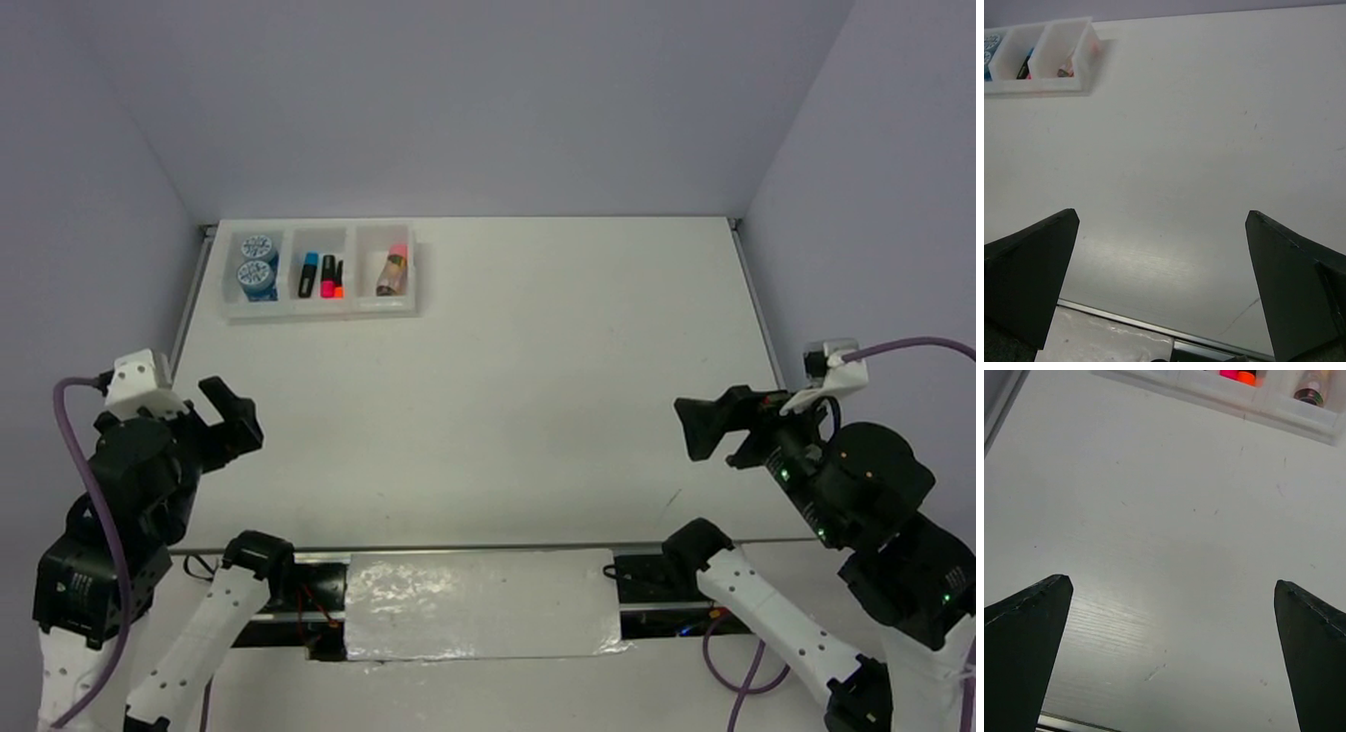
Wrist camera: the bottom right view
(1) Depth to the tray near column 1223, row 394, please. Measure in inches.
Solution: 19.8
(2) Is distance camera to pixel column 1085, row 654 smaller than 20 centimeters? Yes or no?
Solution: no
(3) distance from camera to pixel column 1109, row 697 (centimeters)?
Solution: 40.1
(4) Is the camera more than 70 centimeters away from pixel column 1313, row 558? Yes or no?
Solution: no
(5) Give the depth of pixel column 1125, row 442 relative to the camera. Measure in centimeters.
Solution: 49.2
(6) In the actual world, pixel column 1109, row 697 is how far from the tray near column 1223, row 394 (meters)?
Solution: 0.405
